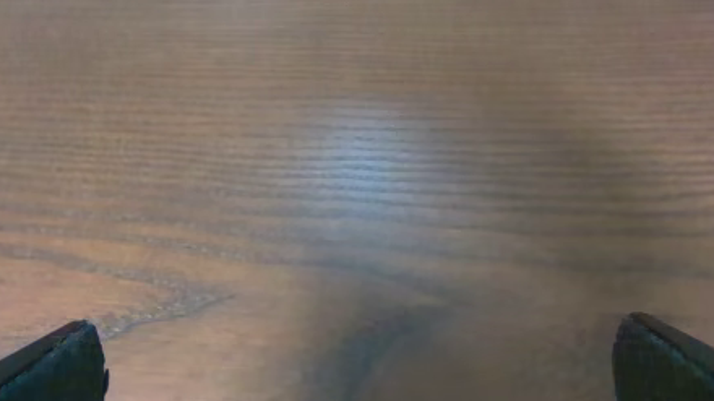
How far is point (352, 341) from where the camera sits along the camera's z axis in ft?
0.620

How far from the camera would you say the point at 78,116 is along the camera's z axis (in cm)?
23.4

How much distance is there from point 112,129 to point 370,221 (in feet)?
0.404

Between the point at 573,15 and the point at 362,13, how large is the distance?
0.348 feet

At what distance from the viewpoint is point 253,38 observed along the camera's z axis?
0.255m

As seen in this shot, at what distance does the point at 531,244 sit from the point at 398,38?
118mm

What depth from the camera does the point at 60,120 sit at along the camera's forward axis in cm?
23.3

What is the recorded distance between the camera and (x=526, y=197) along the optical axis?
21.4cm

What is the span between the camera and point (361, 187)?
0.217 meters

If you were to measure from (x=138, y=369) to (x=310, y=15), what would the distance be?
0.179m

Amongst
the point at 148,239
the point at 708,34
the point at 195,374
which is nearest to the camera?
the point at 195,374

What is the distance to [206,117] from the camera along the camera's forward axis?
0.765ft

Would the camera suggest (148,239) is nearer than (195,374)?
No

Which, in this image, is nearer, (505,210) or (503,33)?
(505,210)

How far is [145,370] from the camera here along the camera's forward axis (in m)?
0.184

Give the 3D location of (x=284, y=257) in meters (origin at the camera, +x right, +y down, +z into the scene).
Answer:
(-0.028, 0.022, 0.203)

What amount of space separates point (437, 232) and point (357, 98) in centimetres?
7.3

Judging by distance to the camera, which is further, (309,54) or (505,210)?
(309,54)

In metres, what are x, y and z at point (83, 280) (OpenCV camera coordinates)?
(-0.104, 0.030, 0.199)

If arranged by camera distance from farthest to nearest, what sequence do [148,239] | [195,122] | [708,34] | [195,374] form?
[708,34] → [195,122] → [148,239] → [195,374]

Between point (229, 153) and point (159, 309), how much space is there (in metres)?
0.070

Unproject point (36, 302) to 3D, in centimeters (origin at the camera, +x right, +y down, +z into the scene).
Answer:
(-12.0, 3.8, 19.6)

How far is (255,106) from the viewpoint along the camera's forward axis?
0.774 ft
